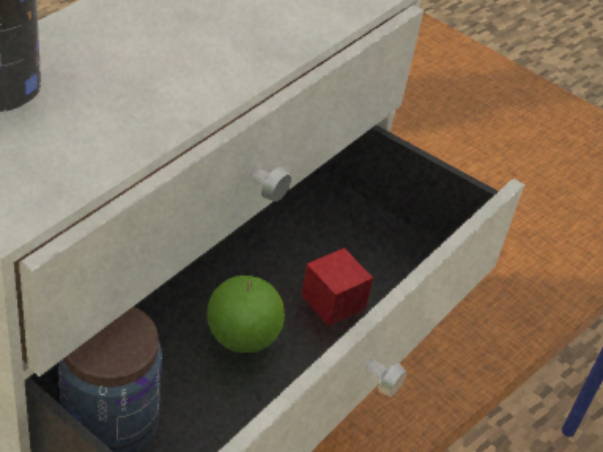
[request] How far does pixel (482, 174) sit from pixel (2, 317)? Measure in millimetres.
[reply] Looks like 994 millimetres.
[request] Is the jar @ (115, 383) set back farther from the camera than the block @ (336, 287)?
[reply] No.
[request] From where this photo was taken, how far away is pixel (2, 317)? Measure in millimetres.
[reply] Pixel (2, 317) sits about 646 millimetres away.
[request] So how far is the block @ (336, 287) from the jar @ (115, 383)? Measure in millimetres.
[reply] They're about 249 millimetres apart.
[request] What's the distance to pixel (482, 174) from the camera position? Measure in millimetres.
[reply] It's 1516 millimetres away.
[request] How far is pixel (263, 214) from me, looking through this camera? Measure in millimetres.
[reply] It's roughly 990 millimetres from the lens.
